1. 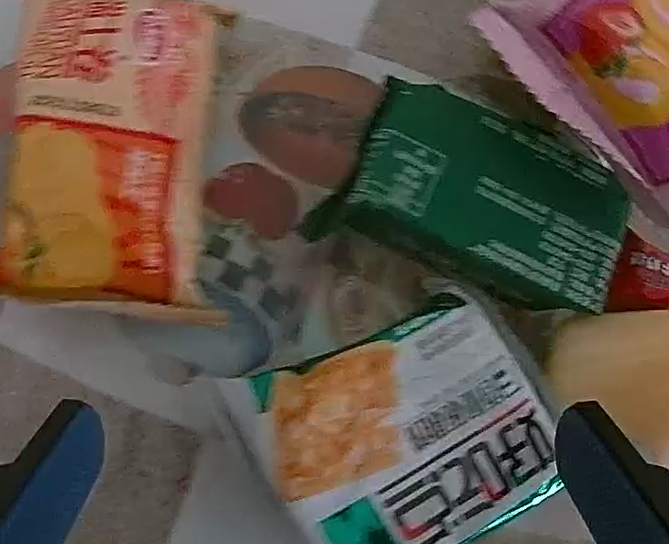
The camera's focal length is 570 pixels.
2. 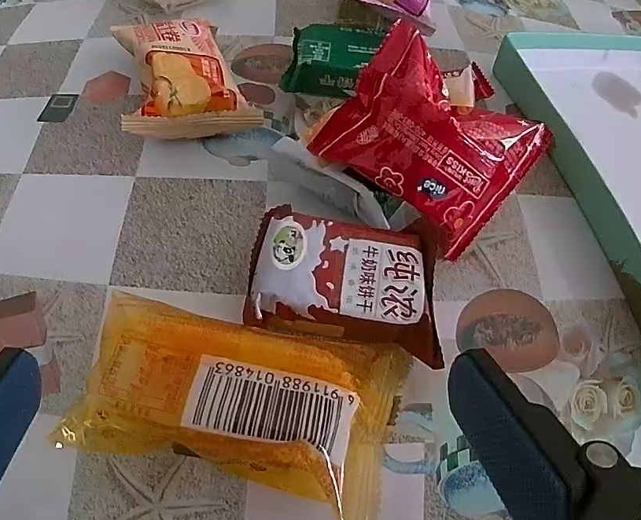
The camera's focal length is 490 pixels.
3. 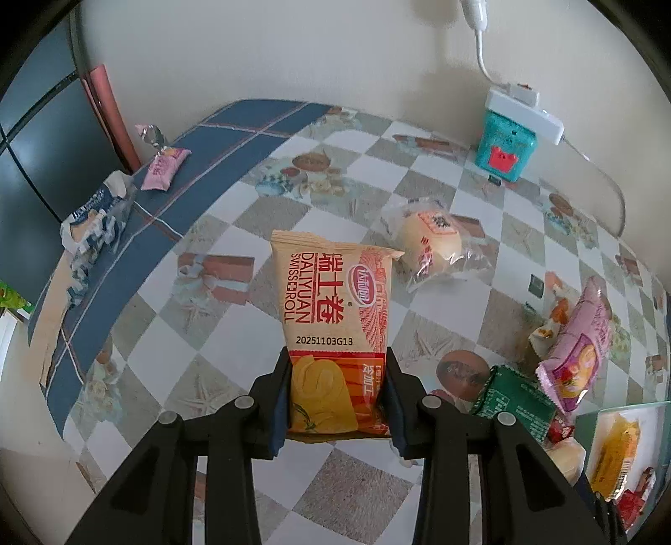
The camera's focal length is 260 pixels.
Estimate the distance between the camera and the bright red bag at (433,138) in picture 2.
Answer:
17.7 cm
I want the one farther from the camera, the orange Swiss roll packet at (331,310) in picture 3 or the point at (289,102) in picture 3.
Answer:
the point at (289,102) in picture 3
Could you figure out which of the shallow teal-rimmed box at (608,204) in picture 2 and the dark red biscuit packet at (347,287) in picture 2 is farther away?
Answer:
the shallow teal-rimmed box
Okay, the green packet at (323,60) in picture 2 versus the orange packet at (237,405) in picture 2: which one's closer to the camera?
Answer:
the orange packet
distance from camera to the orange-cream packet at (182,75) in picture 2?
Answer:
21.2 cm
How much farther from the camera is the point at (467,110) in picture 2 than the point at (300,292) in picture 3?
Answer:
9.5 cm
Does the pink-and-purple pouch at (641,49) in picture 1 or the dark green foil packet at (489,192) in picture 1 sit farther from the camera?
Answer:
the dark green foil packet
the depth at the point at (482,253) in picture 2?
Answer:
22.2 cm
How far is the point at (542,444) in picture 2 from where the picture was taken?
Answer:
7.8 cm
